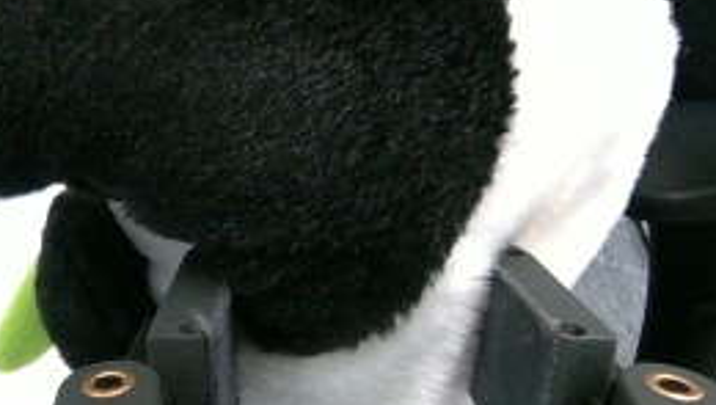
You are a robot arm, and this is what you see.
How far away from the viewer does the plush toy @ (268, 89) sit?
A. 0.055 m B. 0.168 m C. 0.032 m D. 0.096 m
D. 0.096 m
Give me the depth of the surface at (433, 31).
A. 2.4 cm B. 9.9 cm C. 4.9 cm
B. 9.9 cm
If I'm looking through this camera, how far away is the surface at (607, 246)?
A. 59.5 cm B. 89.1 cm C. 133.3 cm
C. 133.3 cm
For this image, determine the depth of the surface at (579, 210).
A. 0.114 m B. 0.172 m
A. 0.114 m
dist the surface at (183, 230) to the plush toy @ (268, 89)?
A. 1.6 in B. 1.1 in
B. 1.1 in
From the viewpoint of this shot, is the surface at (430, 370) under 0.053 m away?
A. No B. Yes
A. No
